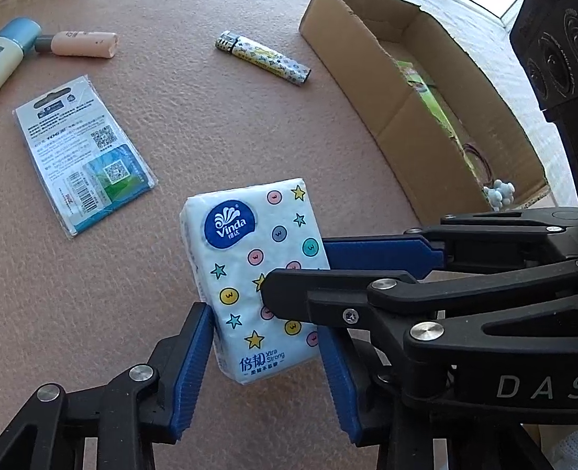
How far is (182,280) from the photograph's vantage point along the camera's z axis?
158 mm

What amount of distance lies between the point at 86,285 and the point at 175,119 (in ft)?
0.390

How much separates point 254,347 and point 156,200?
100 mm

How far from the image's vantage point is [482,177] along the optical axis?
28.9cm

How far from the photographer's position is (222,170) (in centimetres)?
19.1

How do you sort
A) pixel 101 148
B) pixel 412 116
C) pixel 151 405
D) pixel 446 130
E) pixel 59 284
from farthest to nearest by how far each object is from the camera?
1. pixel 412 116
2. pixel 446 130
3. pixel 101 148
4. pixel 59 284
5. pixel 151 405

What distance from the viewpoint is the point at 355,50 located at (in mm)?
230

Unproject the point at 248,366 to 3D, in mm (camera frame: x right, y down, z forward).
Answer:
(-15, 50, 115)

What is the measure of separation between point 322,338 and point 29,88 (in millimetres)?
249

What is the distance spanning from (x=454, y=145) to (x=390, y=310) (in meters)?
0.155

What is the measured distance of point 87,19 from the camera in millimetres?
202

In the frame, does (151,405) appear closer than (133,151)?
Yes

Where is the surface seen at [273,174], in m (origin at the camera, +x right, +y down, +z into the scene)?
(-0.010, -0.039, 0.203)

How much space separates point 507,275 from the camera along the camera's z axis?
0.070 m

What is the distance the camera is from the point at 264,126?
0.709 ft

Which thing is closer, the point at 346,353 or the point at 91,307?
the point at 346,353

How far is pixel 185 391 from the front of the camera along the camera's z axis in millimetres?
76
